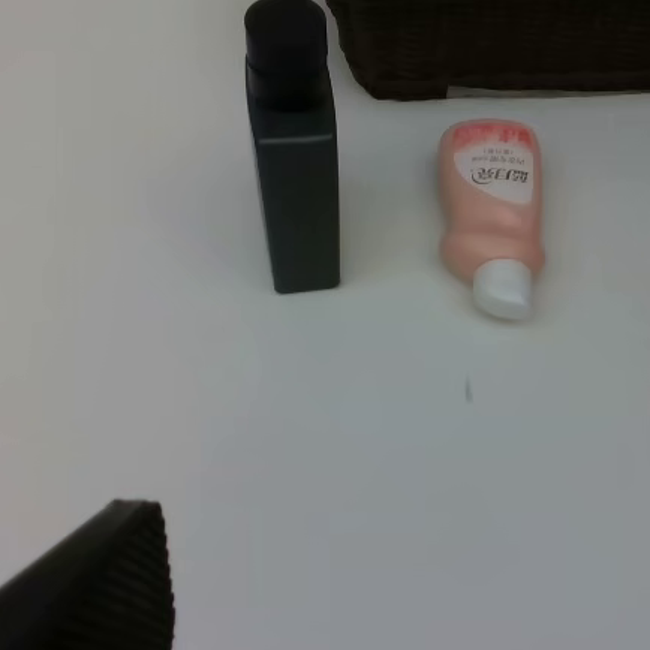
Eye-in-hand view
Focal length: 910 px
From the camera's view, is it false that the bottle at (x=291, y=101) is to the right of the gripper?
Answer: yes
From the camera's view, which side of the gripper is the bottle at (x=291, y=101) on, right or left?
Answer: left
